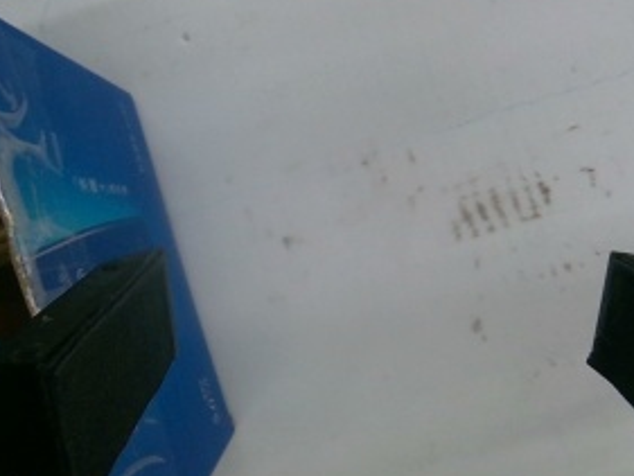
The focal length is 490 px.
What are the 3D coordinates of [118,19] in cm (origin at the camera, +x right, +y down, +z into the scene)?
(-13.6, -15.0, 33.9)

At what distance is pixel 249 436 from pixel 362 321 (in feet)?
0.38

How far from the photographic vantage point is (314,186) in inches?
13.33

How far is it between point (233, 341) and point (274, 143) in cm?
14.2

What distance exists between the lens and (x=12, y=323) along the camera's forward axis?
0.984ft

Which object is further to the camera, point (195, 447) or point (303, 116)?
point (303, 116)

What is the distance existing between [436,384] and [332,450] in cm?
8.7

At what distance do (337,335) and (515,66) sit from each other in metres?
0.22

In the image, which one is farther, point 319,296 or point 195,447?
point 319,296

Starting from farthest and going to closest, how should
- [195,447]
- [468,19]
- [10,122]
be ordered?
1. [468,19]
2. [195,447]
3. [10,122]

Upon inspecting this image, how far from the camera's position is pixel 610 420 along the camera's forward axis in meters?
0.34

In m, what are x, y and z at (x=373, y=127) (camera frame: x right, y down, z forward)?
(0.039, -0.076, 0.335)

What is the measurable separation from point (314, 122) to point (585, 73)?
188mm

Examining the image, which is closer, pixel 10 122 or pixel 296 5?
pixel 10 122

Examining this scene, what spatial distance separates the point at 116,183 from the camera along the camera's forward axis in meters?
0.27

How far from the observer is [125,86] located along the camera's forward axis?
13.42 inches

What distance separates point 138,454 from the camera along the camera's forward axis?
0.22m

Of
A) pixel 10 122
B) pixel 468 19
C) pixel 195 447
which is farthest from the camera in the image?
pixel 468 19

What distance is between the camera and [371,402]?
0.34 meters

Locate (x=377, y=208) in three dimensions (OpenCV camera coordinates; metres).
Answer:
(0.042, -0.020, 0.337)

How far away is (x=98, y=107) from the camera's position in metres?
0.28

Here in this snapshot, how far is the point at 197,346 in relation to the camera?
1.083 ft

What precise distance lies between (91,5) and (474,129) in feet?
0.91
